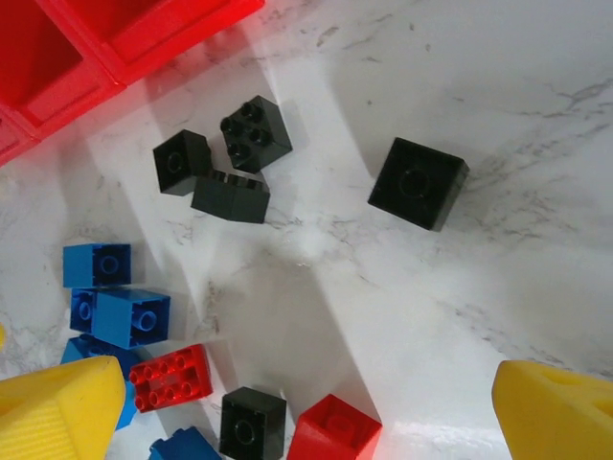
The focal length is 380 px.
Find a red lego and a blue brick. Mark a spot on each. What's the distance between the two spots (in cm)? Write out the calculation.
Red lego: pixel (173, 379), depth ≈ 23.5 cm
Blue brick: pixel (99, 264), depth ≈ 27.3 cm
Difference across the image ≈ 9.7 cm
Depth difference = 27.3 - 23.5 = 3.8 cm
Distance = √(difference across the image² + depth difference²) = √(9.7² + 3.8²) = 10.4 cm
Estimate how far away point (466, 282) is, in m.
0.169
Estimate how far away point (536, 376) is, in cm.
7.9
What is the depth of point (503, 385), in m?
0.090
